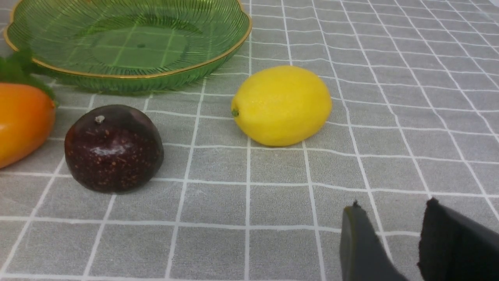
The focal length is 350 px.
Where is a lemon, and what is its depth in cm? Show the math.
Pixel: (282, 105)
Edge pixels: (239, 127), (325, 84)
Apparent size = sqrt((325 - 239)**2 + (127 - 84)**2) = 96 px
Physical size ~ 8.1 cm
Distance = focal length * physical size / apparent size = 350 * 8.1 / 96 = 29.5 cm
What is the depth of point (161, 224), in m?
0.246
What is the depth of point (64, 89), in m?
0.346
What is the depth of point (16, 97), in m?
0.257
